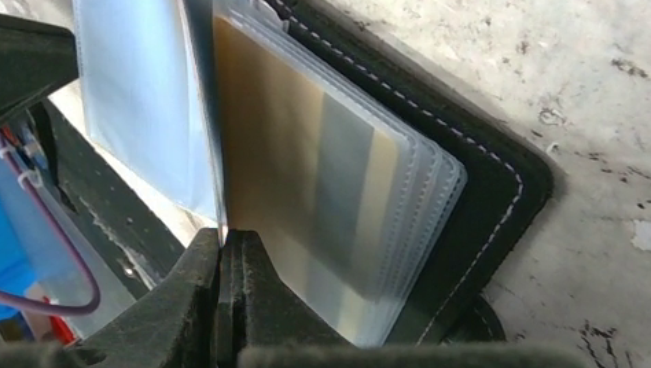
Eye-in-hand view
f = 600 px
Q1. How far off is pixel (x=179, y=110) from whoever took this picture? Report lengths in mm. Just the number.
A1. 168

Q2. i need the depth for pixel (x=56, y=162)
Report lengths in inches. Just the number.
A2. 14.1

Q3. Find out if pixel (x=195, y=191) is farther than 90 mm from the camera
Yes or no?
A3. yes

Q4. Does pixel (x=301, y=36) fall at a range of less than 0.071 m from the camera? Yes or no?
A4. no

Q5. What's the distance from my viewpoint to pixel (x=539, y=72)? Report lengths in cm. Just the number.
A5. 9.4

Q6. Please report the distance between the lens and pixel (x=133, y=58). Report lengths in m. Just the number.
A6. 0.169

